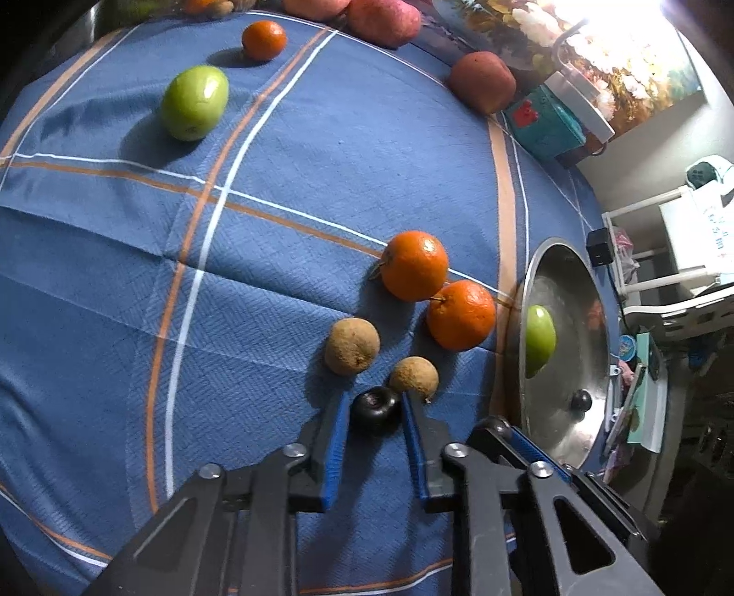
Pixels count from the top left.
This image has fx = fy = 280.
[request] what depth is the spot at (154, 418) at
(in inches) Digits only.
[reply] 3.6
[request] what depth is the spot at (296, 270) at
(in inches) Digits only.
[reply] 5.0
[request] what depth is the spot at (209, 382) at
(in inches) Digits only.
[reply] 4.2
